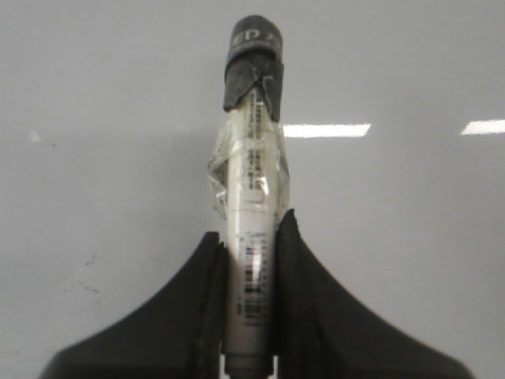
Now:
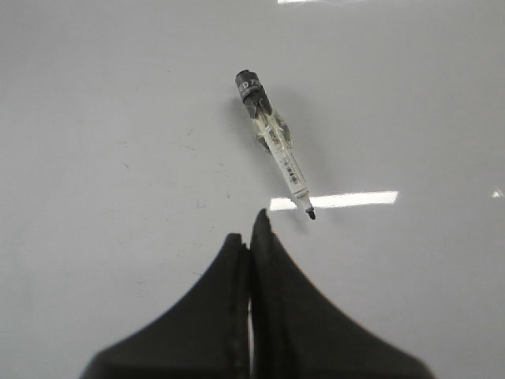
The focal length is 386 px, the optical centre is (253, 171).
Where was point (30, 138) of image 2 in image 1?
out of view
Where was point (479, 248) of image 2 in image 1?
out of view
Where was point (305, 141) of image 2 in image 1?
hidden
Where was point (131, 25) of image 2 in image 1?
out of view
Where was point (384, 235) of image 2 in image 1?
out of view
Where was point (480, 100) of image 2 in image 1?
out of view
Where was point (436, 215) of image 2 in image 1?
out of view
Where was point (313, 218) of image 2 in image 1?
out of view
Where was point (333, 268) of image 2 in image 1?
out of view
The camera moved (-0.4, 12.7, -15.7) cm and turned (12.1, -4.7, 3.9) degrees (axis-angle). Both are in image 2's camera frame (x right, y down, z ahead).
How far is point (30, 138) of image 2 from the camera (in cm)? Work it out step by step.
Same point in image 1: out of view, so can't triangulate
Depth ≈ 34.2 cm
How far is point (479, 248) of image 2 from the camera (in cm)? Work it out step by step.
Same point in image 1: out of view, so can't triangulate
Depth ≈ 33.4 cm
